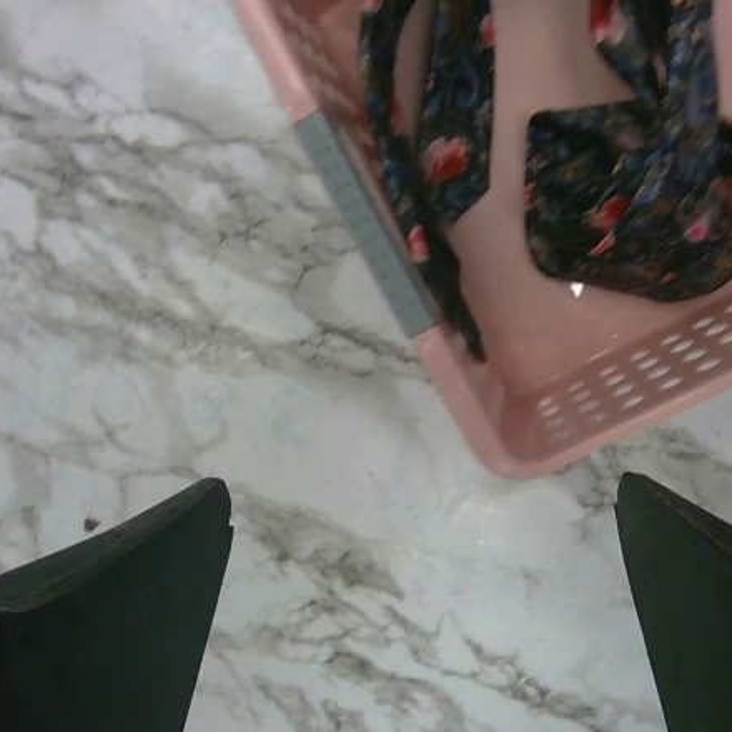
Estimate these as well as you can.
The remaining forward travel before the fingers are even with the strip at pixel (441, 158) is eighteen centimetres.
The remaining forward travel before the fingers are even with the pink basket at pixel (711, 356) is nine centimetres.
To grasp the pink basket at pixel (711, 356), the jaws have to slide right.
